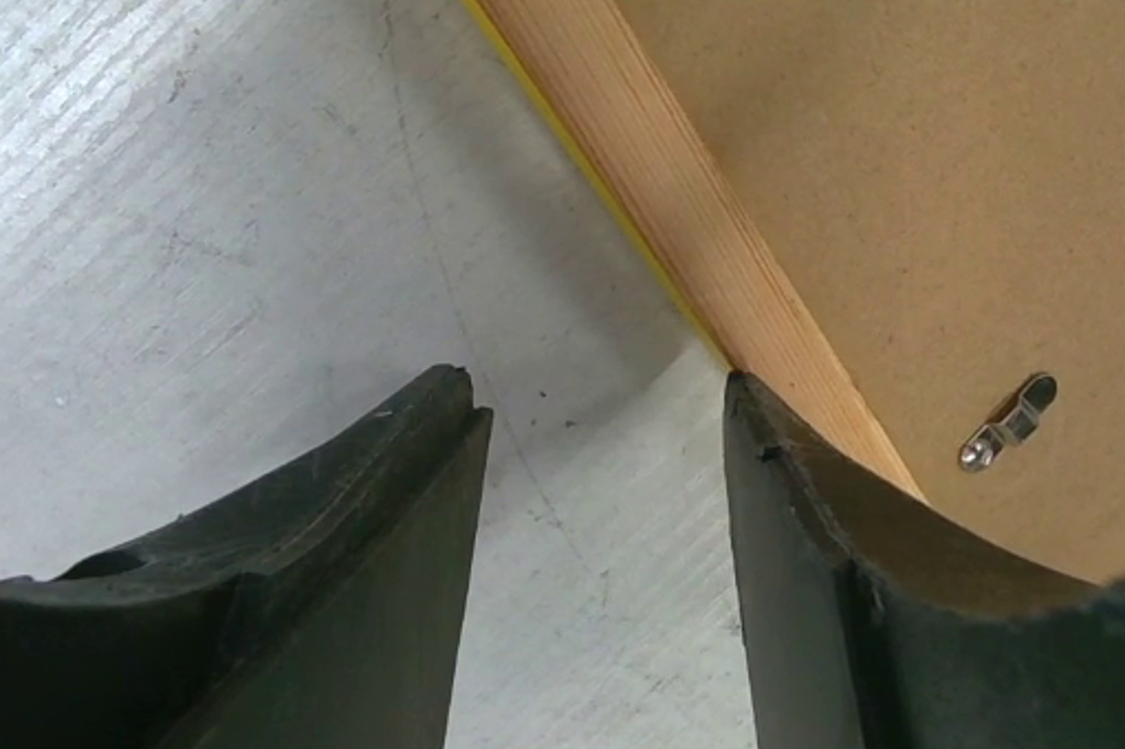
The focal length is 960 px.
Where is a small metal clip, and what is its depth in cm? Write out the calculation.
Pixel: (1013, 424)
Opposite edges: (965, 470), (1054, 381)
Span in the image = sqrt((1054 - 965)**2 + (470 - 381)**2) = 126 px
Physical span ~ 2.4 cm
Distance = focal length * physical span / span in the image = 960 * 2.4 / 126 = 18.3 cm
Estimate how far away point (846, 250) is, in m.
0.16
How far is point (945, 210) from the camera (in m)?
0.16
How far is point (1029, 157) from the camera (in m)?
0.16
